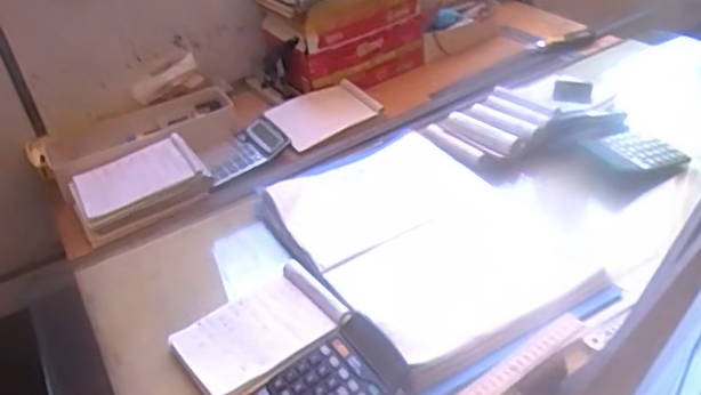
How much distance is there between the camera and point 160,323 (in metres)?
0.90

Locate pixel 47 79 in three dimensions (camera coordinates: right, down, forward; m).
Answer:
(-0.616, -0.240, 1.341)

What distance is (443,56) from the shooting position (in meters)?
1.59

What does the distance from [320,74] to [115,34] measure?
17.28 inches

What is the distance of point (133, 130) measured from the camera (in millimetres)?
1308

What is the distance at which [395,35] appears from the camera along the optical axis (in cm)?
145.3

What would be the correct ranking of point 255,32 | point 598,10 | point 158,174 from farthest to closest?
point 598,10 → point 255,32 → point 158,174

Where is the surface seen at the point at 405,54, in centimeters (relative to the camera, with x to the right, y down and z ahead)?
(12.5, -32.4, 149.3)

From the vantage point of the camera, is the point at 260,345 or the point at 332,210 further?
the point at 332,210

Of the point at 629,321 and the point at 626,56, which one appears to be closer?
the point at 629,321

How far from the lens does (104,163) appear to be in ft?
3.97

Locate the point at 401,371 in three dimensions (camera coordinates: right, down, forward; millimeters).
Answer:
(58, 200, 757)

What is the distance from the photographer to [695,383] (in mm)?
699

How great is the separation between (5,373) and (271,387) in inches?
42.96

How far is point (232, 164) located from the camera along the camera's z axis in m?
1.22

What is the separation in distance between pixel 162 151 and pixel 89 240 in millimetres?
212

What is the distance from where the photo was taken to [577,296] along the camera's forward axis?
83.2 centimetres

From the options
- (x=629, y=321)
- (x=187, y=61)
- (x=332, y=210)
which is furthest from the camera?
(x=187, y=61)

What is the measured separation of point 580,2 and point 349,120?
1.22 metres

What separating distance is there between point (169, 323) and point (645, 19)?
4.303 ft

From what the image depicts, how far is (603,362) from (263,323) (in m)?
0.42

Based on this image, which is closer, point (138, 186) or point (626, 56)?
point (138, 186)

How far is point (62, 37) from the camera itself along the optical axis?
1344 millimetres
